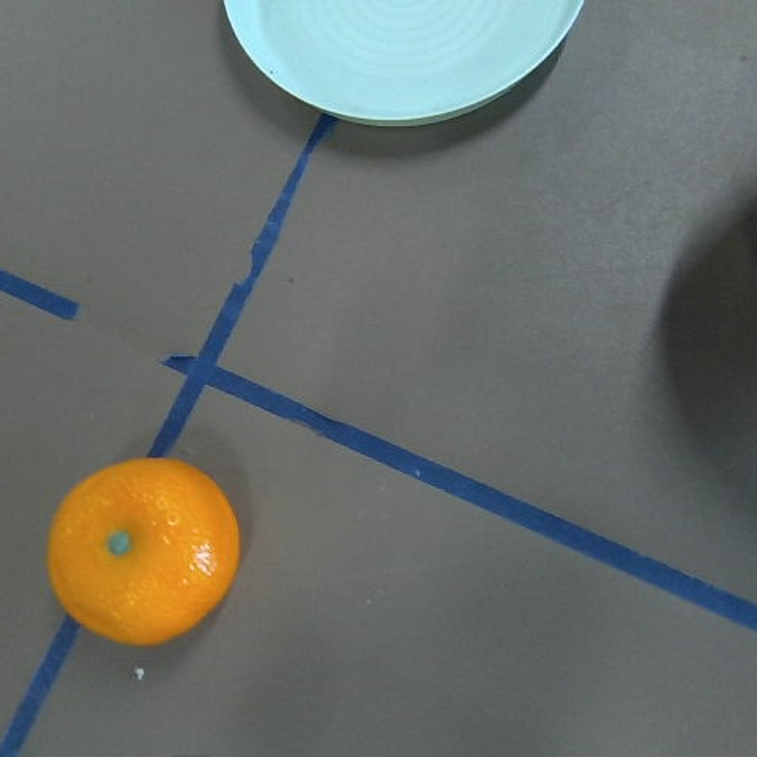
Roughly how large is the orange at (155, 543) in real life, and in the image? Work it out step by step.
Actual size ≈ 7.6 cm
Endpoints: (56, 594), (231, 506)
Size in the image = √((231 - 56)² + (594 - 506)²) = 196 px
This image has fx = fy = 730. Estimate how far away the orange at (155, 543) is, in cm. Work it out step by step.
Depth = focal length × actual size / size in the image = 730 × 7.6 / 196 = 28.3 cm
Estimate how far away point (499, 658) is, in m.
0.312
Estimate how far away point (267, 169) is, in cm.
36.4
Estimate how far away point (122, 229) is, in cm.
36.5
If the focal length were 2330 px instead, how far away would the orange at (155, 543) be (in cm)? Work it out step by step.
Depth = focal length × actual size / size in the image = 2330 × 7.6 / 196 = 90.3 cm
